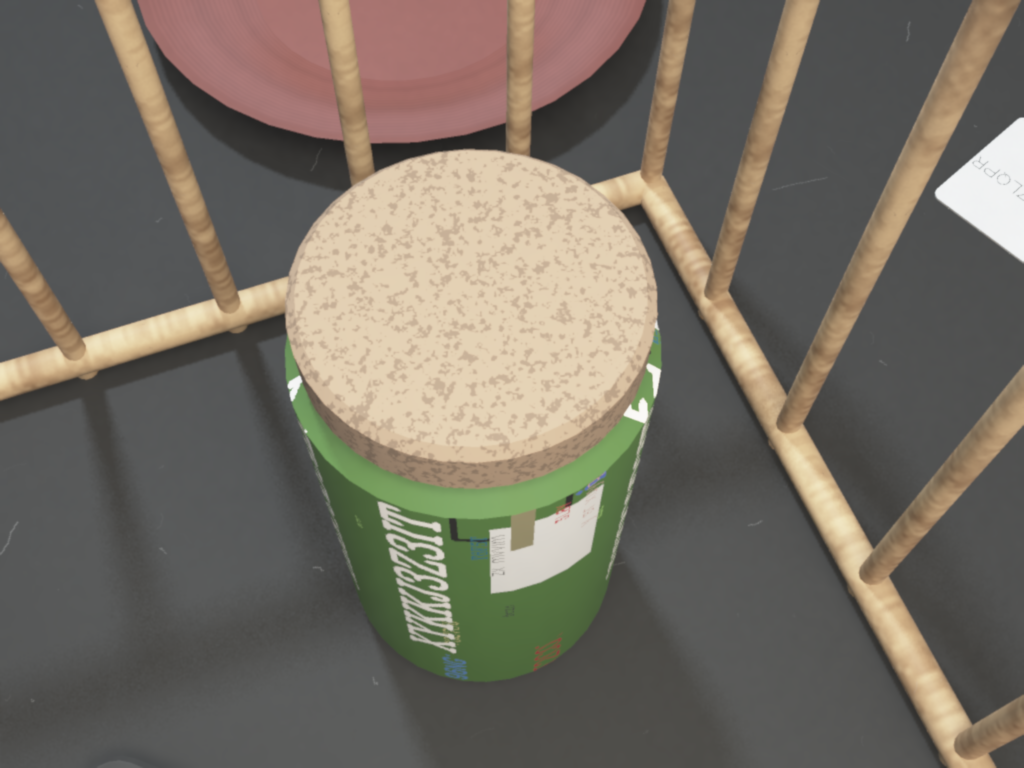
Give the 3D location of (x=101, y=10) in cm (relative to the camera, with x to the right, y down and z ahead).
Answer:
(-9.0, -8.2, 25.1)

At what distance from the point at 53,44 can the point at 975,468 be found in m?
0.36

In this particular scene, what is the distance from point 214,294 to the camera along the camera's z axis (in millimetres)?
351

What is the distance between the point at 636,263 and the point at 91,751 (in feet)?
0.68

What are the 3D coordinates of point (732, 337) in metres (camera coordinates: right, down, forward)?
(0.069, -0.015, 0.356)

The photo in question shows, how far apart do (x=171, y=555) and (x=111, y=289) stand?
9.8 cm

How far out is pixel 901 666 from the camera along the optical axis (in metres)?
0.31

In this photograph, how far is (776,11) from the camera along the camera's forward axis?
44.2 centimetres

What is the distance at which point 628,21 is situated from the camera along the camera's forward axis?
1.354 ft

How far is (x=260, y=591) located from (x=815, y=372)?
0.17 meters

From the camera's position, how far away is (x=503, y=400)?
0.644 ft

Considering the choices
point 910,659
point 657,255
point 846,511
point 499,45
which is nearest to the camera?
point 910,659

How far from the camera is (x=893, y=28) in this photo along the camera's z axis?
0.44 m

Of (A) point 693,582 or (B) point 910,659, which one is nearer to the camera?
(B) point 910,659

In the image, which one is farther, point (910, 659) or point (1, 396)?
point (1, 396)

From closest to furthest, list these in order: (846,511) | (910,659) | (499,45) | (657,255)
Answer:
(910,659)
(846,511)
(657,255)
(499,45)

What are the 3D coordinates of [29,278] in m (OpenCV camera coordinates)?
(-0.132, -0.029, 0.313)

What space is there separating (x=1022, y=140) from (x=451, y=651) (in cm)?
28.1

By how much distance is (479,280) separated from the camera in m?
0.21

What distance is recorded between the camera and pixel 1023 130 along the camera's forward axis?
0.41 m

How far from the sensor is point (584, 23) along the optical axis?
42.0 centimetres
